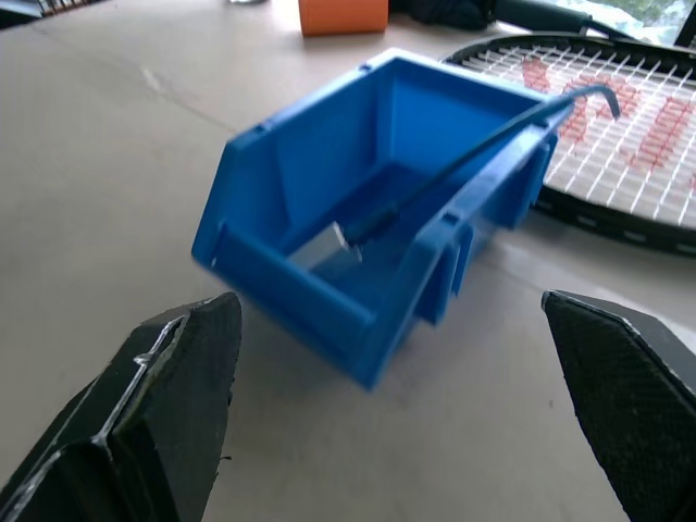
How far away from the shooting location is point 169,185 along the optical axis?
1.047 ft

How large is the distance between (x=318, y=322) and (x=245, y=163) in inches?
3.46

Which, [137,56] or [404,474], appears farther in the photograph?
[137,56]

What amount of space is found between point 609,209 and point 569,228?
2.7 cm

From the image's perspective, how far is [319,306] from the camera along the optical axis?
175mm

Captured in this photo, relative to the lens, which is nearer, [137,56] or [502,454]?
[502,454]

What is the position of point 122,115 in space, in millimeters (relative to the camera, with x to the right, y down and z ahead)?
(-207, -137, 402)

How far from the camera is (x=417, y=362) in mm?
201

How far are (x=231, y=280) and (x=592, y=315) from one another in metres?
0.16

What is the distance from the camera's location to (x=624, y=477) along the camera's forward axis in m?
0.07

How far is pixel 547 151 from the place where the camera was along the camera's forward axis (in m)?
0.23

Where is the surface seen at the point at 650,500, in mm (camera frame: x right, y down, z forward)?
(47, 37, 65)

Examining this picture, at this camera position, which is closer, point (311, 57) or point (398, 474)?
point (398, 474)

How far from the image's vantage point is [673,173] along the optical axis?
0.29m

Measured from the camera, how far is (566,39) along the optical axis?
0.44 m

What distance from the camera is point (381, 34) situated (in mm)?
517

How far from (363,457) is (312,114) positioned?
17.3 centimetres
